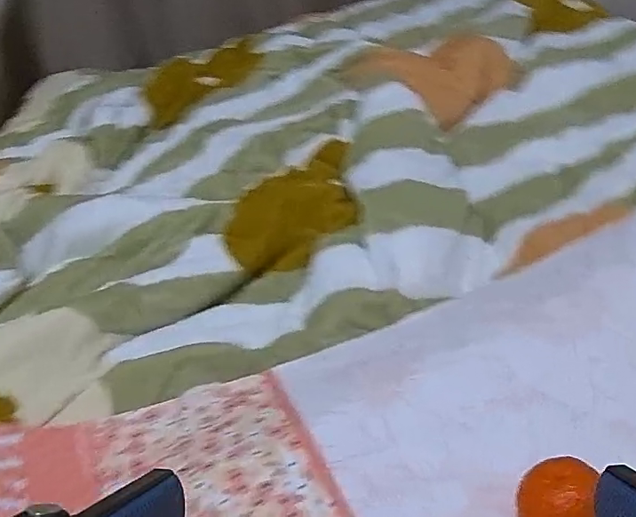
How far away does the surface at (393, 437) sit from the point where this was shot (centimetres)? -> It's roughly 29.0 cm from the lens.
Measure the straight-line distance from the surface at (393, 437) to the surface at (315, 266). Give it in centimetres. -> Around 34.9 cm.
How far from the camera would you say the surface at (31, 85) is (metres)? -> About 1.194 m from the camera.
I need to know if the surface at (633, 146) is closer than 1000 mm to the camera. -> Yes
